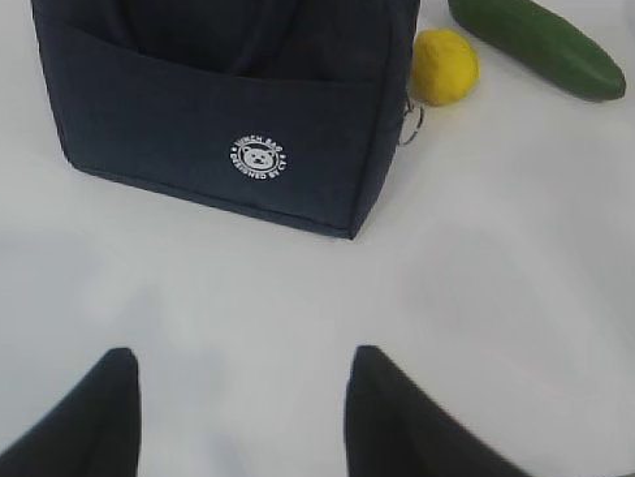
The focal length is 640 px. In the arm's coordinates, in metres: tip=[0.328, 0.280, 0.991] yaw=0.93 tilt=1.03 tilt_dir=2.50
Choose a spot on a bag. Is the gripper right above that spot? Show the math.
Bag: pixel (216, 74)
Where the gripper would land: below the picture
Error right in the picture: about -0.011 m
Error up in the picture: about 0.231 m
Picture right, in the arm's axes = (cos(yaw), sin(yaw)) = (cos(0.93), sin(0.93)) = (0.598, 0.802)
Picture up, in the arm's axes = (-sin(yaw), cos(yaw)) = (-0.802, 0.598)
Move = error right * picture right + error up * picture up = -0.011 * (0.598, 0.802) + 0.231 * (-0.802, 0.598) = (-0.192, 0.129) m
New position = tip + move = (0.328, 0.280) + (-0.192, 0.129) = (0.136, 0.409) m
Length of the move = sqrt((-0.192)^2 + 0.129^2) = 0.231 m
Lined up (within 0.02 m)? 0.231 >= 0.02, so no
